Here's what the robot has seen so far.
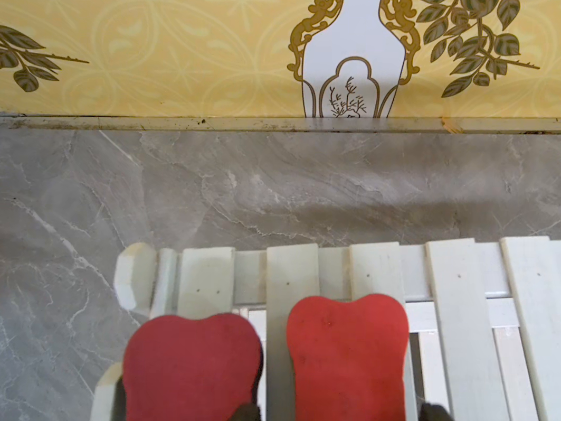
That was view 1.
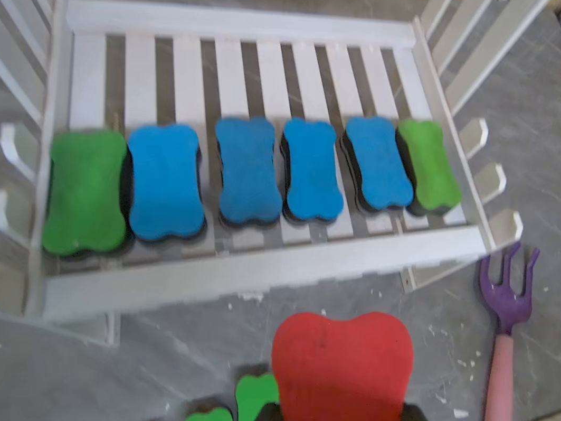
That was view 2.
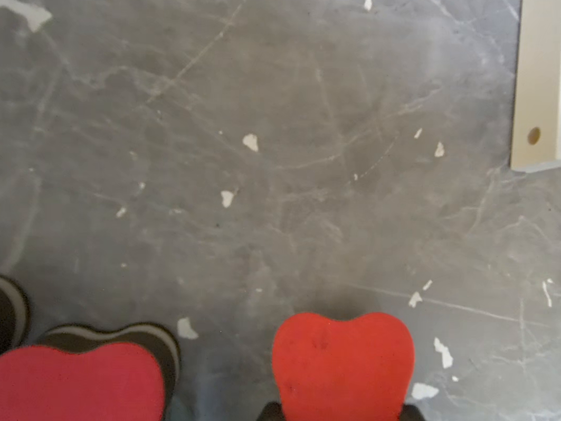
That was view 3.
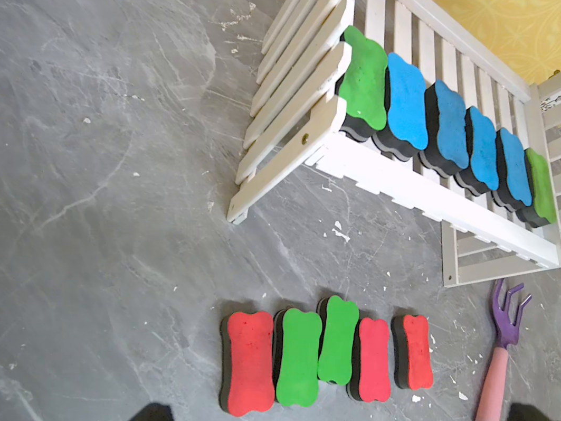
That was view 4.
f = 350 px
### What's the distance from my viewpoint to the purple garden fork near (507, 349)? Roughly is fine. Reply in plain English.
43 cm.

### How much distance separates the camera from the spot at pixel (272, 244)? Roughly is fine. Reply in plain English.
It's roughly 34 cm from the lens.

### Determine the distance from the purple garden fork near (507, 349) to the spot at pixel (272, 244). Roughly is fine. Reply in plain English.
They're about 36 cm apart.

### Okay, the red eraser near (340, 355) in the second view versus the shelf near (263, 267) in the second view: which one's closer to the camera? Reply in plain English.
That's the red eraser.

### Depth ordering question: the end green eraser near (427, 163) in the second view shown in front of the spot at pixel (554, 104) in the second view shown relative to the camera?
yes

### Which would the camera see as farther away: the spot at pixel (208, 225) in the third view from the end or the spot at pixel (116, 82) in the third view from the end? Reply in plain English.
That would be the spot at pixel (116, 82) in the third view from the end.

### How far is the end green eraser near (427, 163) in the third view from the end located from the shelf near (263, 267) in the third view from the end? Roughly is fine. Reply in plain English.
About 14 cm, straight-line.

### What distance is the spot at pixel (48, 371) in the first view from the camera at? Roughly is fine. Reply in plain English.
That's 41 cm.

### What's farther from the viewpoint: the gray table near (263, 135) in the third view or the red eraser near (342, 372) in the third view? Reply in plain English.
The gray table is the farther one.

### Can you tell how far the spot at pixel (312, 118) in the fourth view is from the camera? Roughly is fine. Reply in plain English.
Looks like 21 cm.

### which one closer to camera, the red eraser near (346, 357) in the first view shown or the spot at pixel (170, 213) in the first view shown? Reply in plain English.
The red eraser near (346, 357) in the first view shown, by the look of it.

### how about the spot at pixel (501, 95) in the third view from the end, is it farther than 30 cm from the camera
yes

